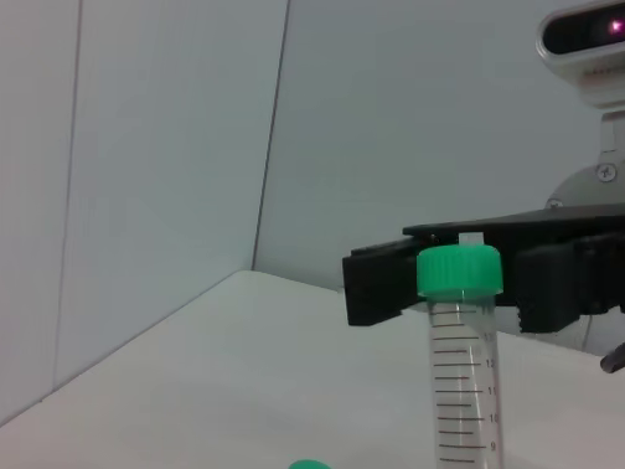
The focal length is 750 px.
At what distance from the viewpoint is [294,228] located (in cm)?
86.5

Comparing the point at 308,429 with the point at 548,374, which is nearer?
the point at 308,429

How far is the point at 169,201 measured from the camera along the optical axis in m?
0.644

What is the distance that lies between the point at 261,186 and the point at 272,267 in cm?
9.8

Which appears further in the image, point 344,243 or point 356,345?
point 344,243

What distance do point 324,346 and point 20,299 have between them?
1.002 ft

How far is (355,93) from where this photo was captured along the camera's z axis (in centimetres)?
80.8

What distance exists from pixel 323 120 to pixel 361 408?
0.345m

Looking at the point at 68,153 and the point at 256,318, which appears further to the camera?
the point at 256,318

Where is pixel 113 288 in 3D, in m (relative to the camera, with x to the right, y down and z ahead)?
(-0.156, 0.042, 0.589)

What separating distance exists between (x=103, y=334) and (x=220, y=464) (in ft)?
0.522

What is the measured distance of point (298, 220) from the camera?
33.89 inches

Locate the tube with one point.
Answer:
(461, 402)

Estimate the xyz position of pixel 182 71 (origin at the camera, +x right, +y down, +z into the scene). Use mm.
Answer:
(-105, -133, 609)

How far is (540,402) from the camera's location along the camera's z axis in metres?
0.673

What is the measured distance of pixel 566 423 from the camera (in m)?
0.640

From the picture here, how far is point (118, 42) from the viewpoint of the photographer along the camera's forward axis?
1.682 ft

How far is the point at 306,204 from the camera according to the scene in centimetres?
85.3
